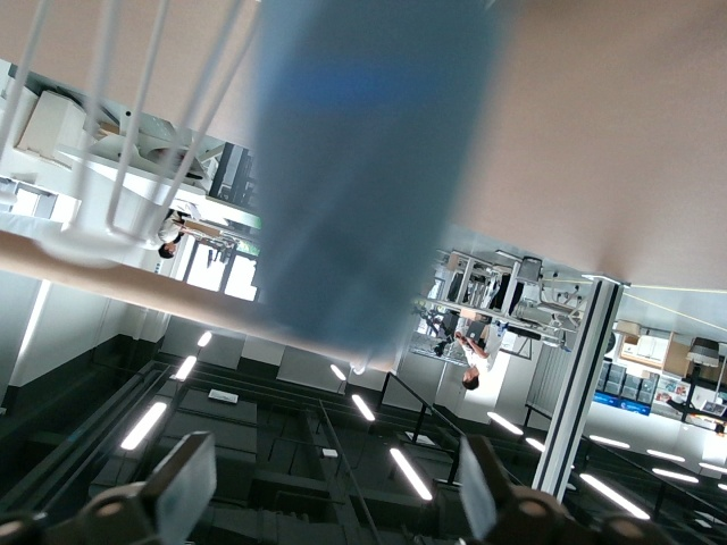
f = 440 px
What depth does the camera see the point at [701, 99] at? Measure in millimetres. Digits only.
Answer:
219
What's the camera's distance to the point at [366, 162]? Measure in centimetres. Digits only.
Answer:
17.1
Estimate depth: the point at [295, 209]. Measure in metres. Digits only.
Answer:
0.170
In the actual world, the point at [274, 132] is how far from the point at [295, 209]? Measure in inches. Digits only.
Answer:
1.2
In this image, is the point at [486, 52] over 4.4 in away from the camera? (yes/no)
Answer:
Yes
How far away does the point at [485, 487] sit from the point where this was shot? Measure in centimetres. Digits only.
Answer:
11.7
